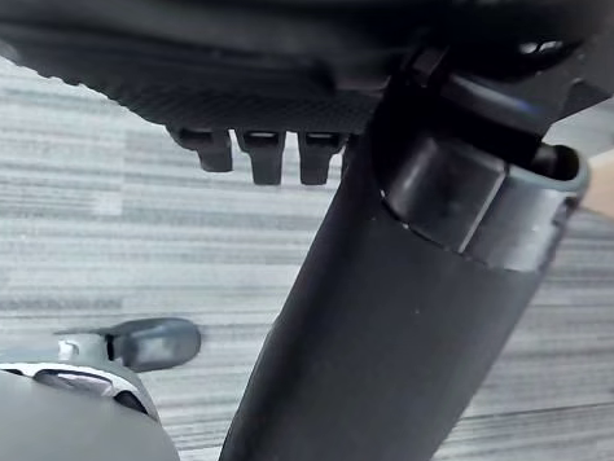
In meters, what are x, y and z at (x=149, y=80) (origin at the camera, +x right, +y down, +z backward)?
(-0.025, -0.024, -0.064)

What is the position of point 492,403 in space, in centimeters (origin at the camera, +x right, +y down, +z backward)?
(31.8, 29.7, -64.3)

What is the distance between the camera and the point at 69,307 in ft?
1.705

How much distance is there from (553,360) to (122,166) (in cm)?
79.2

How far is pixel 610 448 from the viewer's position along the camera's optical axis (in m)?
0.684

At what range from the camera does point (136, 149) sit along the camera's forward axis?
0.567m

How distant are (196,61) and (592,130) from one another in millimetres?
949

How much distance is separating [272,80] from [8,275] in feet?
1.937

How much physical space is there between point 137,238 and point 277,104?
52.8 centimetres

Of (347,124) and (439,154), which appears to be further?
(347,124)

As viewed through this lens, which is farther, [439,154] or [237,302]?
[237,302]

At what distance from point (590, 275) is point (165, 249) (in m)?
0.775

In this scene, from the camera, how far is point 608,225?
762 millimetres

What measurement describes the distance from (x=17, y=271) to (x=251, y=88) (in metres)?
0.580

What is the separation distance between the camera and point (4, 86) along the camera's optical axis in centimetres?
54.0

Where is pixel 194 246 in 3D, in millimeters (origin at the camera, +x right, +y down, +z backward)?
(-162, 24, -565)

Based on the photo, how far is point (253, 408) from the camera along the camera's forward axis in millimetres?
68

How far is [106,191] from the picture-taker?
1.806 ft

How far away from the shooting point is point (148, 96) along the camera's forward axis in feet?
0.233

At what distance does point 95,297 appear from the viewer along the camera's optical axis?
528 millimetres

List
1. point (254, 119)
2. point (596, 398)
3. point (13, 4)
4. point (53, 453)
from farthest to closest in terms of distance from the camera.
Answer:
point (596, 398) > point (53, 453) > point (254, 119) > point (13, 4)

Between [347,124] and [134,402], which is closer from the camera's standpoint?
[347,124]

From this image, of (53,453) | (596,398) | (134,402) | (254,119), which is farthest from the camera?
(596,398)
